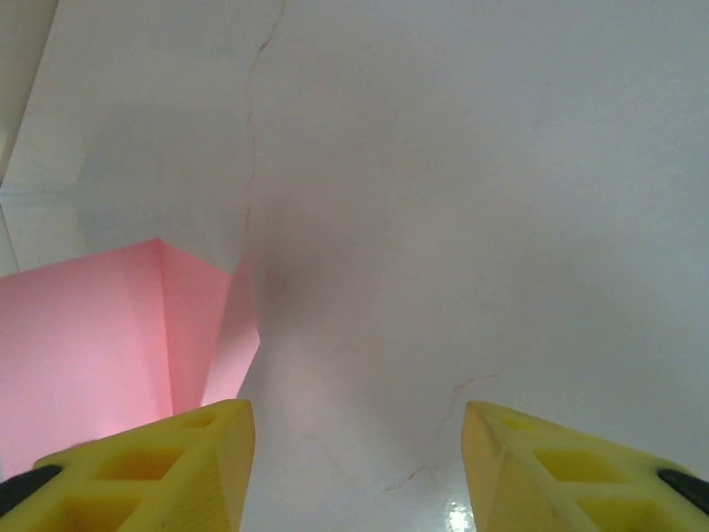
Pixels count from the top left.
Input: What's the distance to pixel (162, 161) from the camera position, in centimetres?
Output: around 33.8 cm
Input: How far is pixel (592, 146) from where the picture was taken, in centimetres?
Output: around 14.8 cm
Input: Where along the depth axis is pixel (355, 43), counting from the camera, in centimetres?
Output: around 20.5 cm
